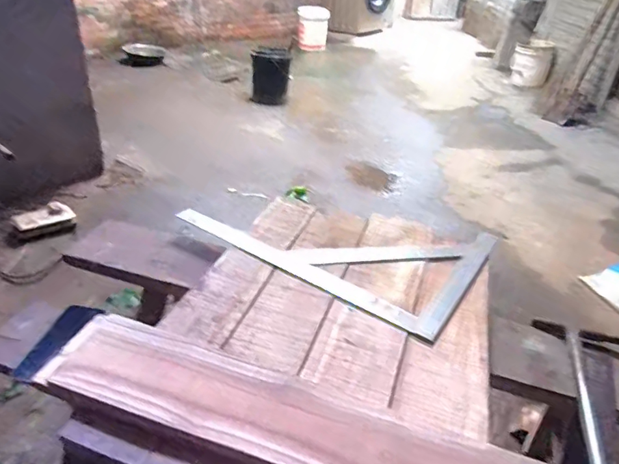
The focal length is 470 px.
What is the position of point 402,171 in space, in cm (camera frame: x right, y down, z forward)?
(53.0, -34.1, 264.4)

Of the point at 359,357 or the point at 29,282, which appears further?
the point at 29,282

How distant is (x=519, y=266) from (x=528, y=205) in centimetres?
50.3

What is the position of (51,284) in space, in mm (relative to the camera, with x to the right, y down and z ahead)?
(-824, 167, 1498)

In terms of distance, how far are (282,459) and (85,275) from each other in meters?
1.18

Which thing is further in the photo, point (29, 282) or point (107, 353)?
point (29, 282)

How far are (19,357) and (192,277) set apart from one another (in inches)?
14.33

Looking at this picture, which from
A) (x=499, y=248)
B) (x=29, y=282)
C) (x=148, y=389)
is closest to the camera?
(x=148, y=389)

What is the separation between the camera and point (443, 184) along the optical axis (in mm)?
2460

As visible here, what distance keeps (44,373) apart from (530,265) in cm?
176.4

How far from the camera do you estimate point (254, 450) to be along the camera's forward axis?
1.824ft

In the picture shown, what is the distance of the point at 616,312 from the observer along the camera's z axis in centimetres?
162.7

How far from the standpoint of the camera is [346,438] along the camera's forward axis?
0.57m

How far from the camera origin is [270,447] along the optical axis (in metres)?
0.56

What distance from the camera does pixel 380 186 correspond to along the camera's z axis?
96.46 inches

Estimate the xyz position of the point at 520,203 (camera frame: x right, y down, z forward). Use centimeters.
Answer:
(102.5, -13.7, 225.5)

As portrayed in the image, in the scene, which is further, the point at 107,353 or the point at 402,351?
the point at 402,351

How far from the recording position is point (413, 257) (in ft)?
3.17

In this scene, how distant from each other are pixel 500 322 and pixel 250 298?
46.9cm

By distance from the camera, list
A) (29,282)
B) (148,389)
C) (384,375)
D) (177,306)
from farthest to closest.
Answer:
(29,282)
(177,306)
(384,375)
(148,389)

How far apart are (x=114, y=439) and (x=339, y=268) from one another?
0.49 meters

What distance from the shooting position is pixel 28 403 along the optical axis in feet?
3.98

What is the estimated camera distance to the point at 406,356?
0.73 metres
